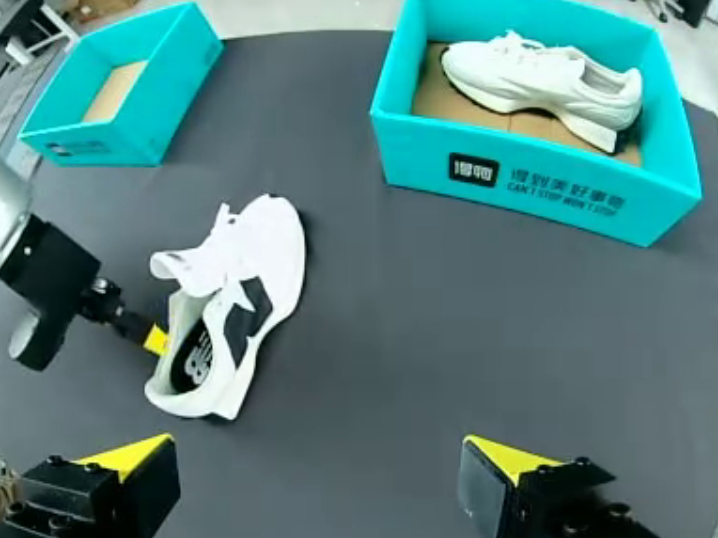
- Measure how much further back point (365, 397) is relative to point (23, 512). Use cm.
= 38.2
- Point (183, 192) closer than 40 cm to the lens?
= no
- how far between point (483, 497) and the shoe at (235, 288)
Use cm.
= 37.2
- More than 20 cm between the camera and the shoe at (235, 288)?
= yes
